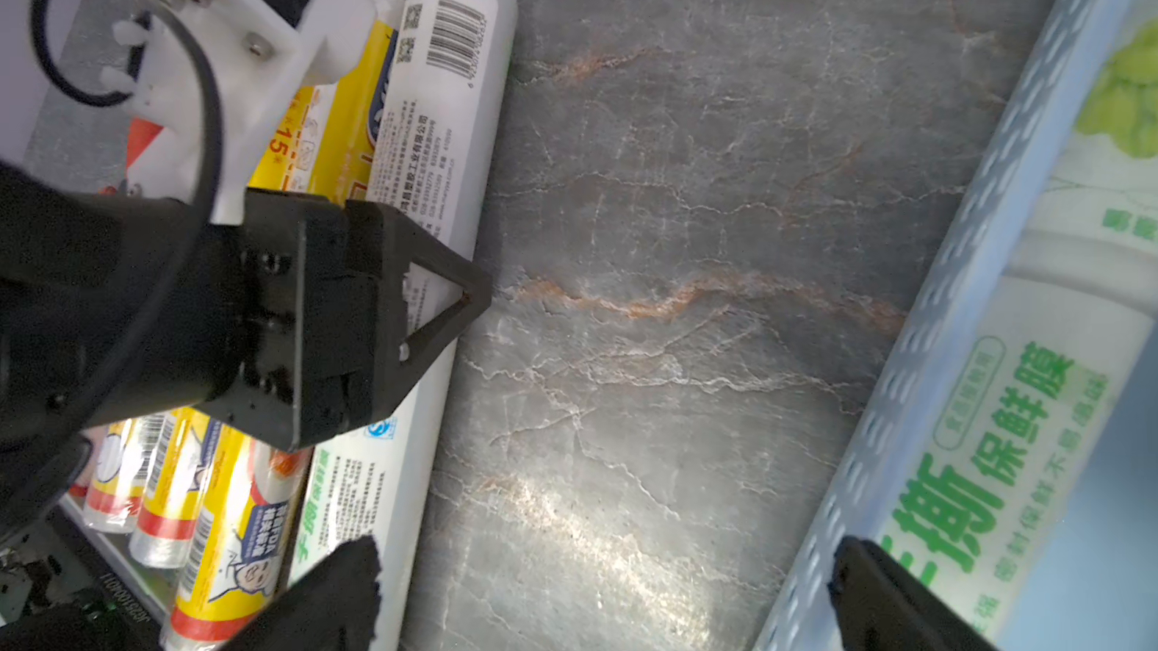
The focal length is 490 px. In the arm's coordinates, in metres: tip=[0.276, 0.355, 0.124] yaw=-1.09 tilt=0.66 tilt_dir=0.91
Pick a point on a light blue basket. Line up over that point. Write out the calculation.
Light blue basket: at (962, 336)
Going straight down, the gripper lands at: (685, 464)
Offset right in the picture ≈ 0.071 m
Offset up in the picture ≈ 0.044 m
Picture right, in the arm's axes = (cos(yaw), sin(yaw)) = (cos(-1.09), sin(-1.09)) = (0.462, -0.887)
Picture up, in the arm's axes = (-sin(yaw), cos(yaw)) = (0.887, 0.462)
Move = offset right · picture right + offset up · picture up = 0.071 · (0.462, -0.887) + 0.044 · (0.887, 0.462) = (0.072, -0.043) m
New position = tip + move = (0.276, 0.355) + (0.072, -0.043) = (0.348, 0.312) m
Length of the move = √(0.072² + (-0.043)²) = 0.084 m
Lined up already (within 0.02 m)? 0.084 ≥ 0.02, so no
